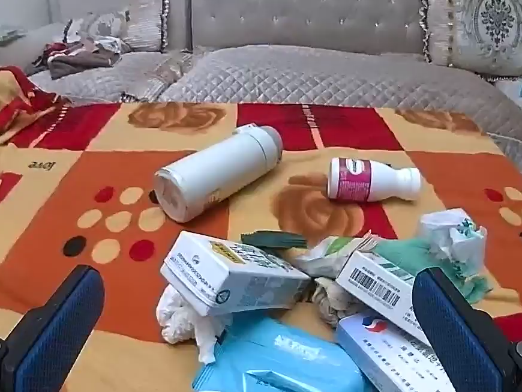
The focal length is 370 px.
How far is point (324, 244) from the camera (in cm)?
33.6
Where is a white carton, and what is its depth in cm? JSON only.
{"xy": [225, 277], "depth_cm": 20.8}
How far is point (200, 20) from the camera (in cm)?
174.3
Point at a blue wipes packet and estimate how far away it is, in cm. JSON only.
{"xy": [294, 372], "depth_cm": 21.8}
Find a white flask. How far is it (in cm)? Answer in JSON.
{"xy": [204, 177], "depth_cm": 39.5}
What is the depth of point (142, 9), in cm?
169.4
